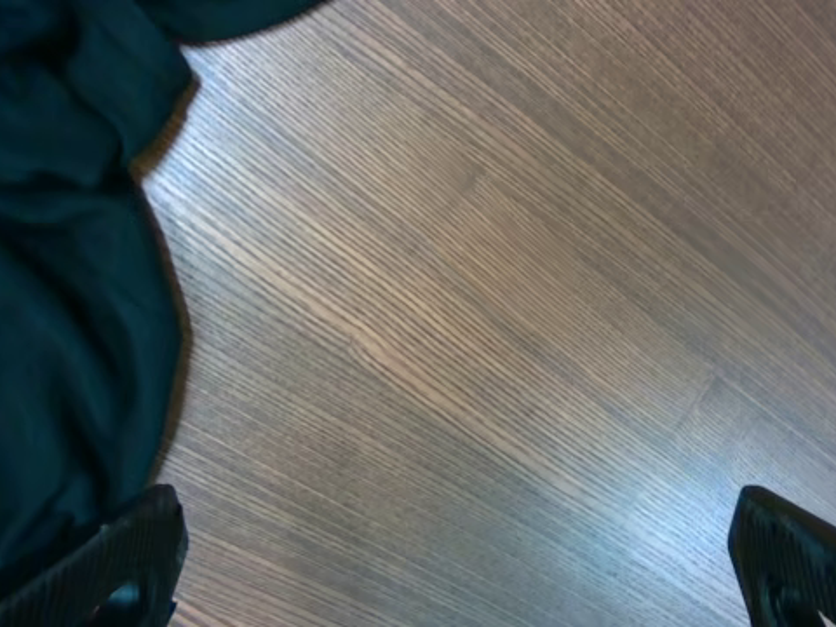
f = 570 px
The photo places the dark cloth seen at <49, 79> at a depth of 7.5 inches.
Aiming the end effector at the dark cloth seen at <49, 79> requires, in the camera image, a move up.
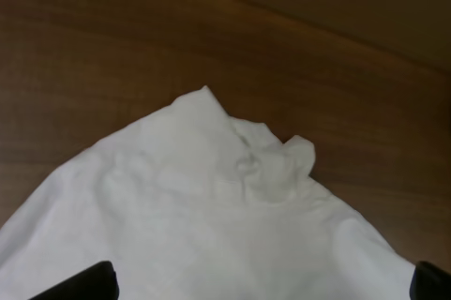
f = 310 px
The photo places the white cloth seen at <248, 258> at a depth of 12.1 inches.
